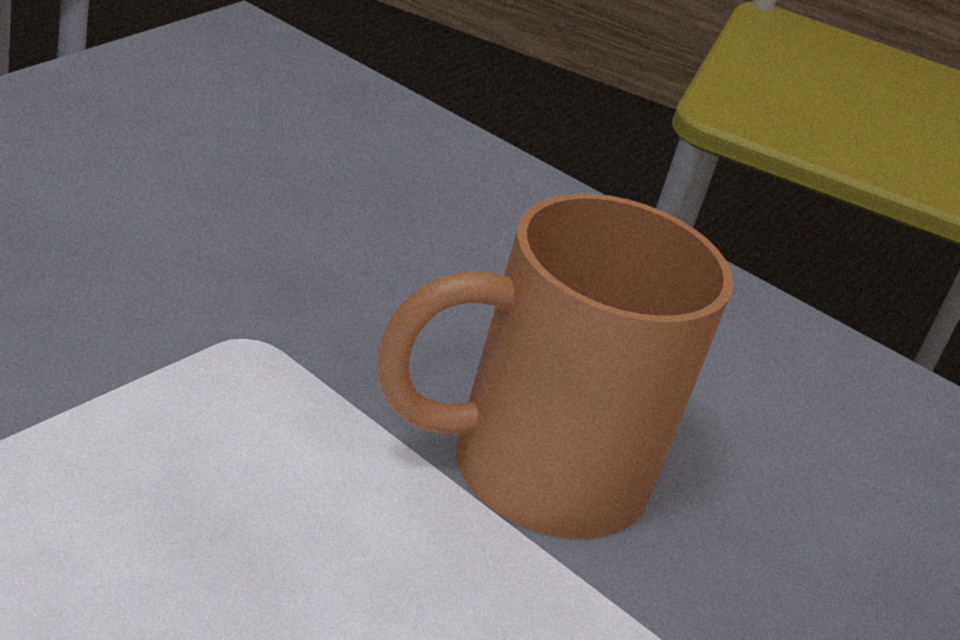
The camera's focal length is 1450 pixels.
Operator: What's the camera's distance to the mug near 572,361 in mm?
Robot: 436 mm
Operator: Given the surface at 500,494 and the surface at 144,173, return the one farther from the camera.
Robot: the surface at 144,173
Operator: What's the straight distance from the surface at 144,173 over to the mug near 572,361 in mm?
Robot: 242 mm
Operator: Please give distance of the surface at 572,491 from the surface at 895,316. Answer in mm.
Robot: 1851 mm
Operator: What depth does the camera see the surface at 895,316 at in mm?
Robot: 2211 mm
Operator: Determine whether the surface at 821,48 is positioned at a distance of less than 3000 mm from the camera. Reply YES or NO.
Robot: YES
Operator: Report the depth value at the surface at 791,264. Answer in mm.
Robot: 2268 mm
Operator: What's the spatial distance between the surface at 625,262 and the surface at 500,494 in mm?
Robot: 89 mm
